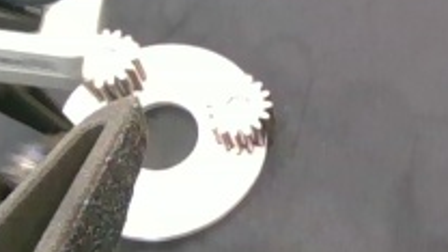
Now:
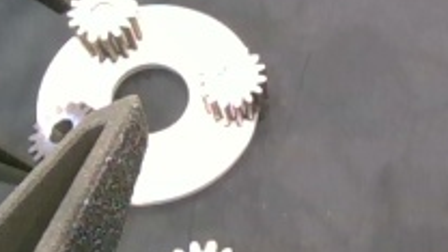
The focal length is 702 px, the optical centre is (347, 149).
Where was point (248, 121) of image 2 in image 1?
[258, 147]
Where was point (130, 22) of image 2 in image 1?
[134, 64]
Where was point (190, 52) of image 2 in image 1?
[195, 87]
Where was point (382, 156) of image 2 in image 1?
[386, 176]
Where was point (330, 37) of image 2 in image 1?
[330, 63]
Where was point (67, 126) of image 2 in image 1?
hidden
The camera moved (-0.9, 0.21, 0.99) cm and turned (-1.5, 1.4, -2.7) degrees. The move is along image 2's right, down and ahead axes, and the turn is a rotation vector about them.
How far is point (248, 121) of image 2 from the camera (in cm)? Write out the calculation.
Match in image 1: (258, 147)
Lens distortion: small
Corrected for the turn = (258, 147) rotated by (1.5, -1.4, 2.7) degrees = (241, 124)
Disparity in x = 241 - 248 = -7 px, too small to triangulate
Estimated depth ≈ 44.0 cm
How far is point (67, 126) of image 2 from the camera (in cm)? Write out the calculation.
Match in image 1: hidden, so can't triangulate
Estimated depth ≈ 43.2 cm
